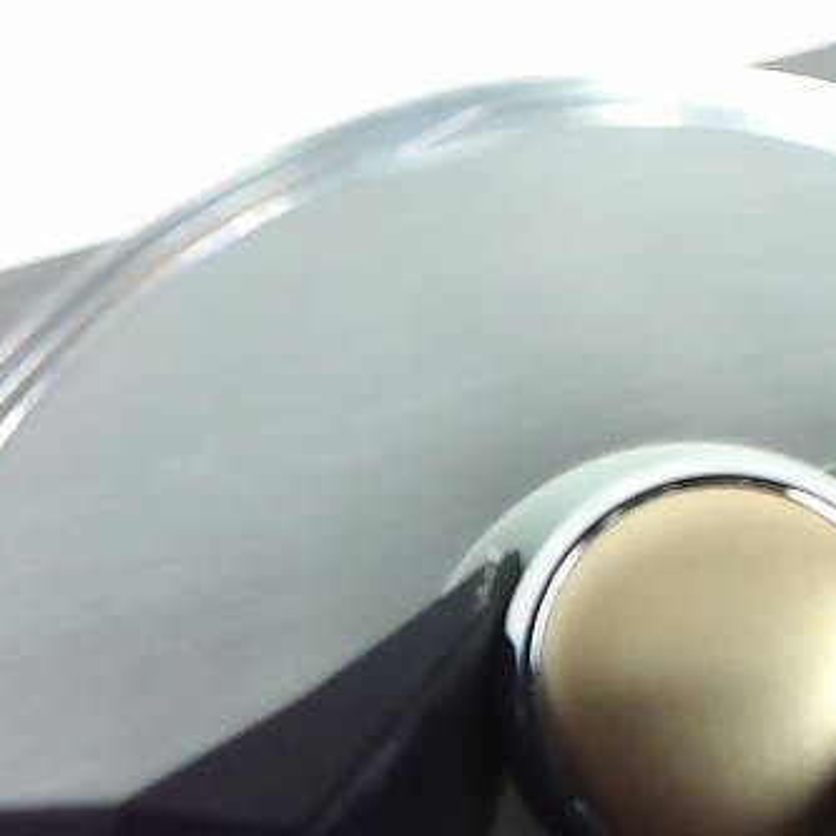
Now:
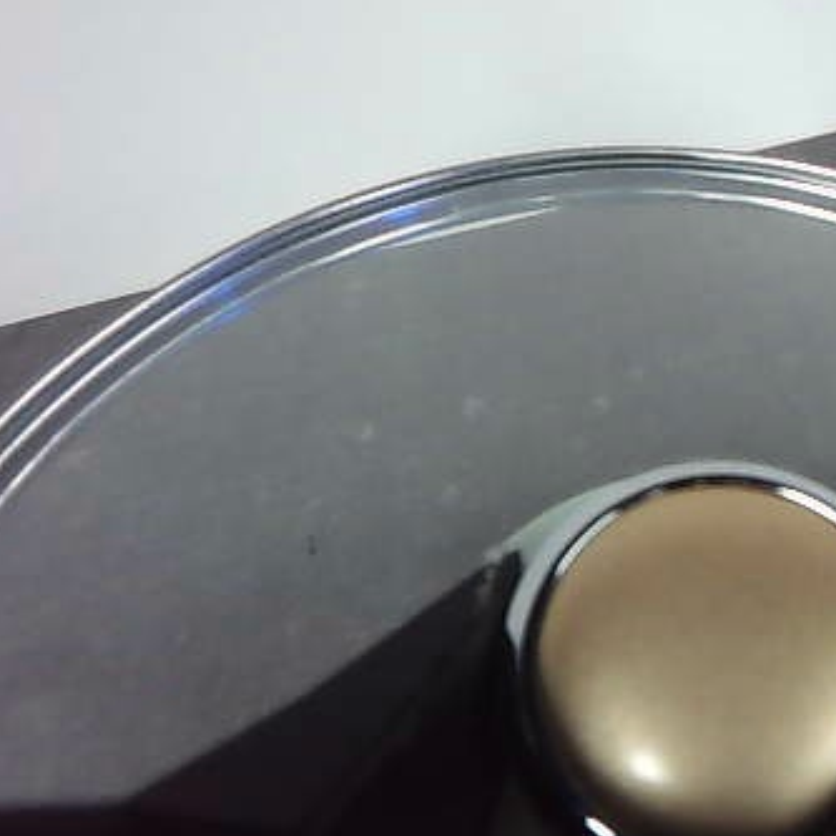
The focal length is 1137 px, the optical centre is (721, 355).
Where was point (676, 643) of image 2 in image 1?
moved
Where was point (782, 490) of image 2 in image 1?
moved
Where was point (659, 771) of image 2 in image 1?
moved
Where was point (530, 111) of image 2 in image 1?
[231, 93]
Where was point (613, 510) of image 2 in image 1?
moved
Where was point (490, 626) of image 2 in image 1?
on the gripper
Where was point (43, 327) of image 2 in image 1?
out of view
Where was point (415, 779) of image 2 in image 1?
on the gripper
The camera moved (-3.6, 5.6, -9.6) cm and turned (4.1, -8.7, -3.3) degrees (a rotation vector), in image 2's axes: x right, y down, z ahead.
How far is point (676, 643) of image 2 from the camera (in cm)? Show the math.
In image 1: it moved, so can't triangulate
Estimated depth ≈ 10.5 cm
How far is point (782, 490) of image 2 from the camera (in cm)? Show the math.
In image 1: it moved, so can't triangulate
Estimated depth ≈ 11.6 cm
